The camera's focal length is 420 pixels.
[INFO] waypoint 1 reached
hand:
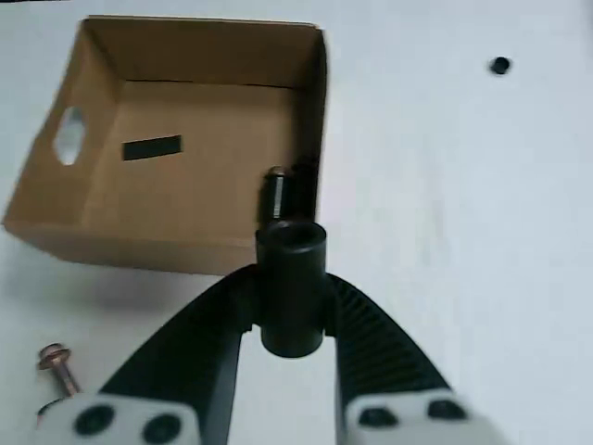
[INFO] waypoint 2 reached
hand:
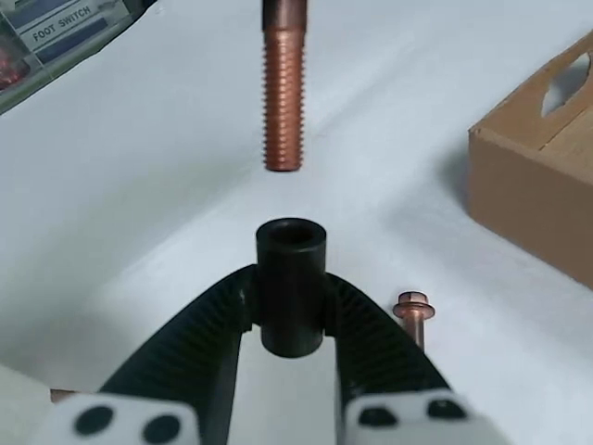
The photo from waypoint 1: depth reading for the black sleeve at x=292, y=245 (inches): 4.8
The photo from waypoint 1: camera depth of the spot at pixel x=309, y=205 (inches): 12.2
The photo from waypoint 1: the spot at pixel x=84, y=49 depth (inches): 13.4
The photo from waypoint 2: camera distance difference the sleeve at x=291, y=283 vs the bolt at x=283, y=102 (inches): 1.2
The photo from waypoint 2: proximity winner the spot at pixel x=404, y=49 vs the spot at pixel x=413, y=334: spot at pixel x=413, y=334
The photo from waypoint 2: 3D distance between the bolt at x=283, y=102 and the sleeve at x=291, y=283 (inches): 2.1
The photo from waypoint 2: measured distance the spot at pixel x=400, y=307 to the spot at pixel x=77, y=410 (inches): 6.5
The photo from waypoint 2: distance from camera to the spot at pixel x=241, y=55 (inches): 17.7
